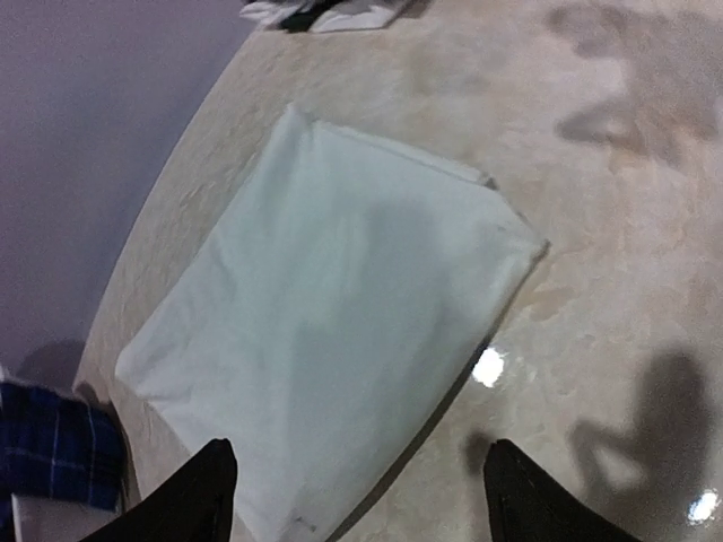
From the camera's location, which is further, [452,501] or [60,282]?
[60,282]

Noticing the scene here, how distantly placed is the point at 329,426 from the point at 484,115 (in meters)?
0.231

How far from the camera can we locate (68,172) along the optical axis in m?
0.407

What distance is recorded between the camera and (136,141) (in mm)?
464

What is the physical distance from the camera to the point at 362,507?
0.712 feet

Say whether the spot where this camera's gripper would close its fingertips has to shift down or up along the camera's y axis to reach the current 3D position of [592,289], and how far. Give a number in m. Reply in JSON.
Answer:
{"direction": "up", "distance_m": 0.039}

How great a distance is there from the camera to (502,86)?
0.250 meters

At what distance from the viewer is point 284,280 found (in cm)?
26.2

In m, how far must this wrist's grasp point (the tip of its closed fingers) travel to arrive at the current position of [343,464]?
0.119

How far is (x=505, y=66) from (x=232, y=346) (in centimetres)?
29.6

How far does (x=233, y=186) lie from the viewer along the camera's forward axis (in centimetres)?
37.6

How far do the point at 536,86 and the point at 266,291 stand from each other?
246 mm

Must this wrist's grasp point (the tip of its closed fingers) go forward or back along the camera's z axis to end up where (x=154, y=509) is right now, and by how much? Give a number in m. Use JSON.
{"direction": "back", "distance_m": 0.036}

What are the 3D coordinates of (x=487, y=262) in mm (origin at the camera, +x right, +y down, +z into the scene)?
(69, -2, 199)

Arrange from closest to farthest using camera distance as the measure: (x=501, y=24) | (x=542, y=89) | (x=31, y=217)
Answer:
(x=542, y=89) < (x=501, y=24) < (x=31, y=217)

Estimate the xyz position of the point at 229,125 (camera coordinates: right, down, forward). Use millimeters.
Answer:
(-153, -165, 418)

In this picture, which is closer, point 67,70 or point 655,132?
point 655,132

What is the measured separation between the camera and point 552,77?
23.1cm

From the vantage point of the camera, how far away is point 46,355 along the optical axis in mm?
469

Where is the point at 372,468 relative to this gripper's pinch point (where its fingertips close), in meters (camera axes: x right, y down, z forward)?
(0.007, 0.061, 0.103)

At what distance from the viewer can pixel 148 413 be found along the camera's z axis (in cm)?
35.6

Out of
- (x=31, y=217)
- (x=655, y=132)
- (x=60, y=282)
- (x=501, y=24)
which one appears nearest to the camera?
(x=655, y=132)

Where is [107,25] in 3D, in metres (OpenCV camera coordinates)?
(-0.324, -0.311, 0.356)

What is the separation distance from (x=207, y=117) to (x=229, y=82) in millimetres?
56

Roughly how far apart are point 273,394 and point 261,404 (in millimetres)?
13

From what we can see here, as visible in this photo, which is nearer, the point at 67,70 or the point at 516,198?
the point at 516,198

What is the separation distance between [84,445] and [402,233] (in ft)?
1.304
